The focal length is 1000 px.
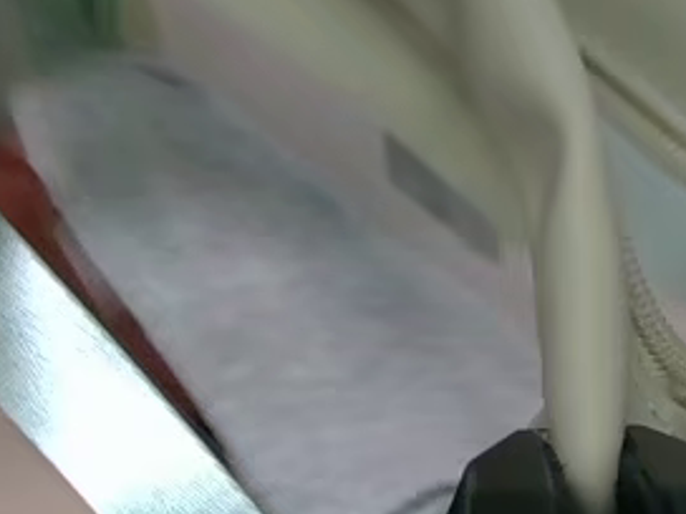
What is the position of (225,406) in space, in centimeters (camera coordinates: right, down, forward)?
(-1.8, 2.4, 15.9)

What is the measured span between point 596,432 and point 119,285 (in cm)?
10.6

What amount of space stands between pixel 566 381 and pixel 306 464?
0.07 meters

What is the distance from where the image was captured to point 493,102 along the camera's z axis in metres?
0.10

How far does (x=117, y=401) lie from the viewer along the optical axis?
16.5 centimetres

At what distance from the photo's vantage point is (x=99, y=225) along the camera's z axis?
17.8 centimetres

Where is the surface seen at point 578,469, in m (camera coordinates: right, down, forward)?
(0.020, 0.018, 0.082)

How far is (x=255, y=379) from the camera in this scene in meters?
0.16

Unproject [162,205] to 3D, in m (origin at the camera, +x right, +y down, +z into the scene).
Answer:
(-0.031, -0.009, 0.182)

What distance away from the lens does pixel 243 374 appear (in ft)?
0.53

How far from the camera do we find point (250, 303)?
169 mm

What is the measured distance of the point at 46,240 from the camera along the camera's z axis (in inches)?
6.93

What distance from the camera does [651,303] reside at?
9.9 centimetres

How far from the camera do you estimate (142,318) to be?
6.65 inches

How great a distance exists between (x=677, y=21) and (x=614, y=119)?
1.2 cm

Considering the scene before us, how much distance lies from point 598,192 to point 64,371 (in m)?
0.11
